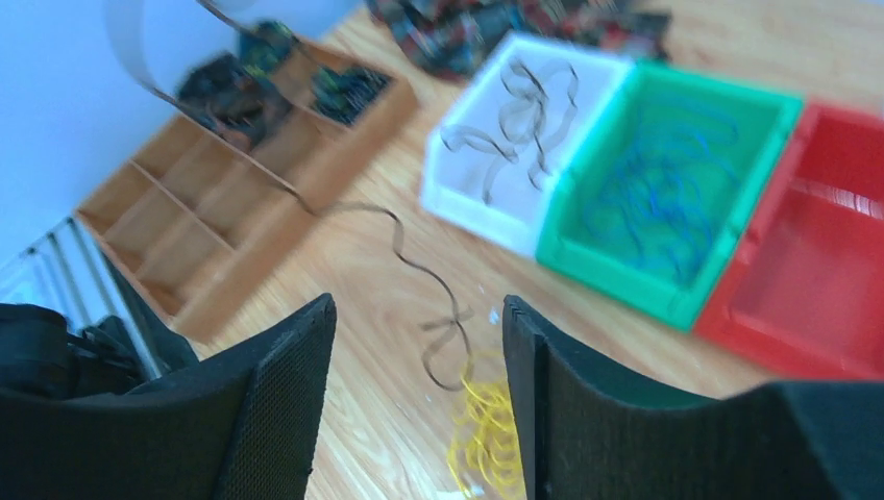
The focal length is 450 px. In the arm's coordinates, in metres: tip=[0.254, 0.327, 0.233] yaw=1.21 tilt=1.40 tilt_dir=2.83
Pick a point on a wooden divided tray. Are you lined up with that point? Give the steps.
Wooden divided tray: at (192, 221)
Spot straight below the gripper: (507, 418)
Gap right in the image ≈ -0.308 m
Gap up in the image ≈ 0.197 m
Image right, in the arm's axes = (cos(yaw), sin(yaw)) = (cos(1.21), sin(1.21)) = (0.353, 0.936)
Image up, in the arm's axes = (-sin(yaw), cos(yaw)) = (-0.936, 0.353)
Move = gap right × image right + gap up × image up = -0.308 × (0.353, 0.936) + 0.197 × (-0.936, 0.353) = (-0.293, -0.219) m
Target = tip + move = (0.254, 0.327) + (-0.293, -0.219) = (-0.039, 0.108) m
Length of the move = √((-0.293)² + (-0.219)²) = 0.366 m
Lined up (within 0.02 m)? 0.366 ≥ 0.02, so no
